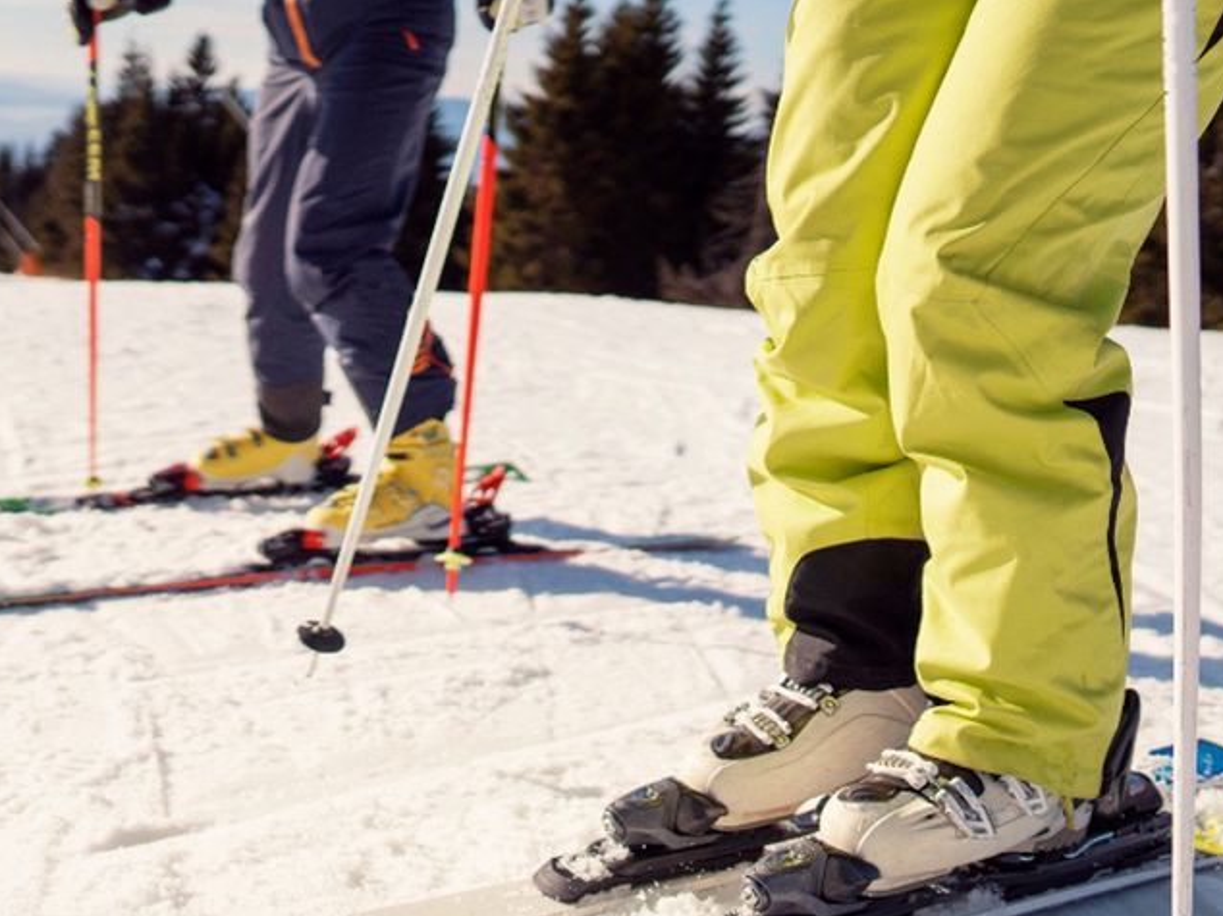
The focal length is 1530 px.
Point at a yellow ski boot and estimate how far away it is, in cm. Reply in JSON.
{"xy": [398, 492], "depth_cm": 277.1}
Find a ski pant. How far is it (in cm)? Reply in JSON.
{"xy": [338, 228], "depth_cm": 264.6}
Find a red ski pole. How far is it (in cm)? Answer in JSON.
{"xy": [93, 215], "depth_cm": 343.0}
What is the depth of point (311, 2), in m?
2.619
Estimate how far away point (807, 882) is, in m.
1.414
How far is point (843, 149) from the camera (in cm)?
147.9
